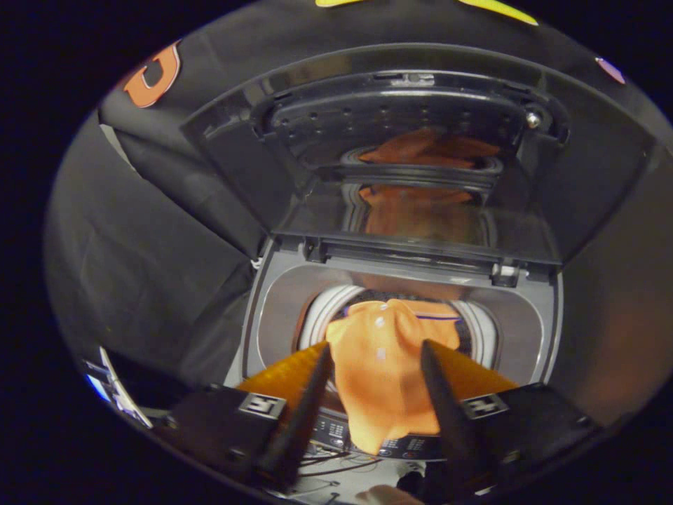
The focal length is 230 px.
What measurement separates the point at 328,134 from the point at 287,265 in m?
0.173

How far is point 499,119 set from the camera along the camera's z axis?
0.071m

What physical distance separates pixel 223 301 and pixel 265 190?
1149 mm

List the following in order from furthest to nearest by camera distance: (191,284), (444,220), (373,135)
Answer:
1. (191,284)
2. (444,220)
3. (373,135)

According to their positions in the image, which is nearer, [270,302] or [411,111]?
[411,111]

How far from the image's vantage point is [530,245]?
142 mm

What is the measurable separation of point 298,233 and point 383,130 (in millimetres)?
162

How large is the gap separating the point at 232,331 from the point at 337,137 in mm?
1445

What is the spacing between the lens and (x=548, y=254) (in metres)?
0.139

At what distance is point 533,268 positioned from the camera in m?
0.155

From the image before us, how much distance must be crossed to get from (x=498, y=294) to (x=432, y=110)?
0.192 meters

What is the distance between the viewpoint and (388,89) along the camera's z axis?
8.2cm

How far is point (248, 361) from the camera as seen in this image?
228 mm

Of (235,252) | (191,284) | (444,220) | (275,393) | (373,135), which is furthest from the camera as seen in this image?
(235,252)

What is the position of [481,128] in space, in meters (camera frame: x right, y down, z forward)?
(0.071, -0.076, 0.082)

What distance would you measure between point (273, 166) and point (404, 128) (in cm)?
10.9

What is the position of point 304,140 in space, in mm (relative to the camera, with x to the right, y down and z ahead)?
(-25, -85, 133)

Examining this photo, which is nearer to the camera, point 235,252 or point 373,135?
point 373,135

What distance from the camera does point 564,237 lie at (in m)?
0.115

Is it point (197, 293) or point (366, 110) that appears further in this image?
point (197, 293)

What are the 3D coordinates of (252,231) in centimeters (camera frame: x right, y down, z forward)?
(-40.8, -11.2, 103.4)

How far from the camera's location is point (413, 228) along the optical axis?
184mm

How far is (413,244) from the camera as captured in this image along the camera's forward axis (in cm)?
19.9
